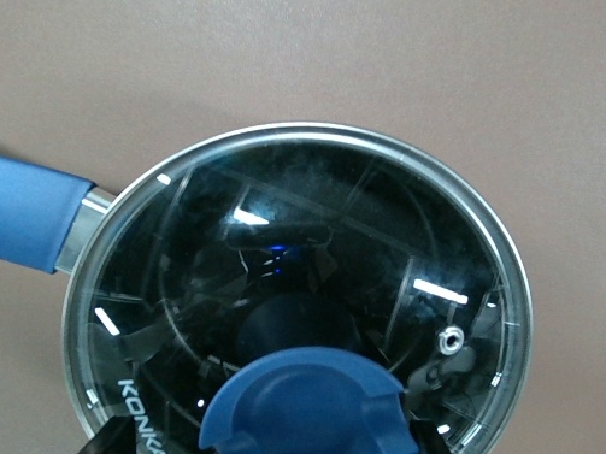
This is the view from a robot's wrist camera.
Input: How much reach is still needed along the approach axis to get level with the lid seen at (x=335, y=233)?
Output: It's 0.8 cm.
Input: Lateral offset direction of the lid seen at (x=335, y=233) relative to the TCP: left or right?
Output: Right, no doubt.
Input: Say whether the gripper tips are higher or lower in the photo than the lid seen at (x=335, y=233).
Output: In the photo, the gripper tips appear lower than the lid seen at (x=335, y=233).
